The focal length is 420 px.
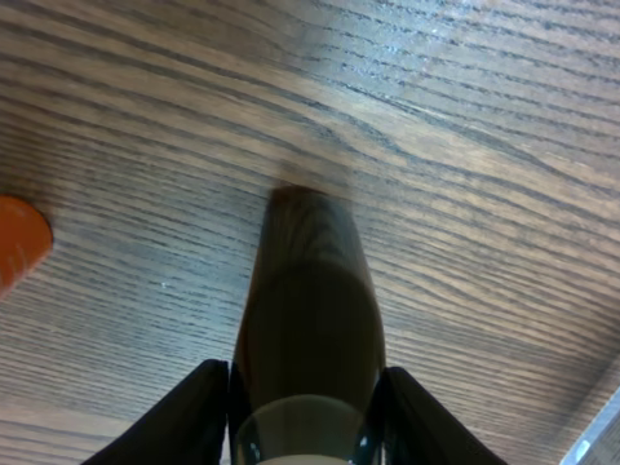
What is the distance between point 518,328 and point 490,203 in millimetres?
58

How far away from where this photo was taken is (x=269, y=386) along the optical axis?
78 millimetres

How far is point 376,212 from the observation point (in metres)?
0.144

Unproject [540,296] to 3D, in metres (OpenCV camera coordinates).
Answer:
(0.088, 0.025, 0.161)

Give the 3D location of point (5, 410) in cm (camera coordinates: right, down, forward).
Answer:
(-13.2, 7.7, 17.7)

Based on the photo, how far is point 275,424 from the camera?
0.241 ft

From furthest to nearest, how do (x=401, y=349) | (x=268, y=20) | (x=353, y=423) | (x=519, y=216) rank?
1. (x=401, y=349)
2. (x=519, y=216)
3. (x=268, y=20)
4. (x=353, y=423)

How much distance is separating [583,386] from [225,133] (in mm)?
183

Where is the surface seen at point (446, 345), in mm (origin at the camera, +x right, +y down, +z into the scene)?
(55, 46, 170)

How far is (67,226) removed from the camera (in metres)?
0.142

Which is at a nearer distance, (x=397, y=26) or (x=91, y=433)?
(x=397, y=26)

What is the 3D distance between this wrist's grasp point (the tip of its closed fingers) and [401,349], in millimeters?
86

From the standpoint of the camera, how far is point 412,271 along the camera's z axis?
15.5 cm

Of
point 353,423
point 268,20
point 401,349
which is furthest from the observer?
point 401,349

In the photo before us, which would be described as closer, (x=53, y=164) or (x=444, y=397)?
(x=53, y=164)

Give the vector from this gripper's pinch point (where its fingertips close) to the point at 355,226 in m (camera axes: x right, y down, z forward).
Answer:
(0.018, -0.036, 0.050)

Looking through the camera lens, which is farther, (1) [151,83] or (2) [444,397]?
(2) [444,397]

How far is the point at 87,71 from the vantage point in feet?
0.400

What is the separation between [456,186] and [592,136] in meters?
0.045

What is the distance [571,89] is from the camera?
0.129m

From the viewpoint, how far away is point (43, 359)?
0.546 feet

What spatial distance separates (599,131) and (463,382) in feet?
0.360

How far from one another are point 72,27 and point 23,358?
0.129m

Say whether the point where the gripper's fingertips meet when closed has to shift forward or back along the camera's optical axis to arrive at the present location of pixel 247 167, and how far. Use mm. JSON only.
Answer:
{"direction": "forward", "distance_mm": 41}

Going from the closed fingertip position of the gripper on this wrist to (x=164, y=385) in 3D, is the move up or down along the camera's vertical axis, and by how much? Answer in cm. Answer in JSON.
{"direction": "down", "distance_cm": 3.0}

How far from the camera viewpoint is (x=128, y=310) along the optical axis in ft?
0.517

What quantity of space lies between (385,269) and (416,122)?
5.3 cm
